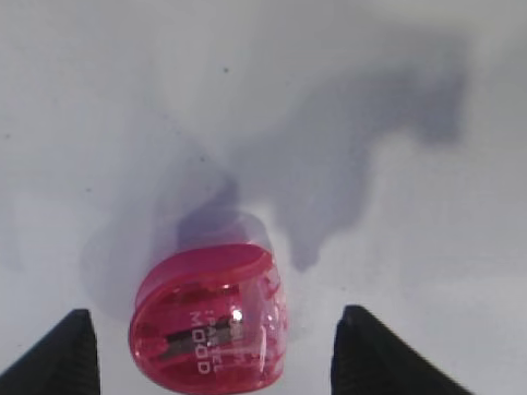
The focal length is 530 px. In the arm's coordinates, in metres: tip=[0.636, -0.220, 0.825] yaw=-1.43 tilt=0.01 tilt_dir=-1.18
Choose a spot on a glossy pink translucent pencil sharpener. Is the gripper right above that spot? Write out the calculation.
Glossy pink translucent pencil sharpener: pixel (207, 323)
Spot straight below the gripper: (211, 294)
Error right in the image ≈ 0.000 m
Error up in the image ≈ -0.008 m
Image right, in the arm's axes = (cos(yaw), sin(yaw)) = (cos(-1.43), sin(-1.43)) = (0.140, -0.990)
Image up, in the arm's axes = (-sin(yaw), cos(yaw)) = (0.990, 0.140)
Move = error right * image right + error up * image up = 0.000 * (0.140, -0.990) + (-0.008) * (0.990, 0.140) = (-0.008, -0.001) m
Goal = tip + move = (0.636, -0.220) + (-0.008, -0.001) = (0.628, -0.221) m
Distance to move = sqrt((-0.008)^2 + (-0.001)^2) = 0.008 m
Lined up (within 0.02 m)? 0.008 < 0.02, so yes
